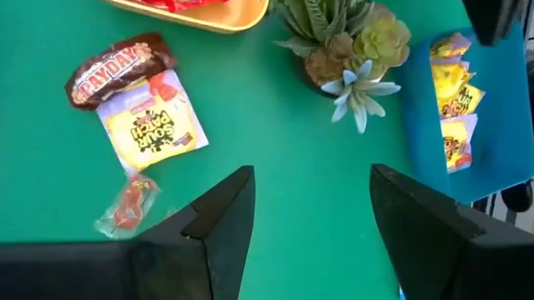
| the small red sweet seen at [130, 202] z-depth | 29 cm |
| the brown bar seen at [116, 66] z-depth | 26 cm |
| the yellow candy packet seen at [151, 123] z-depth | 28 cm |
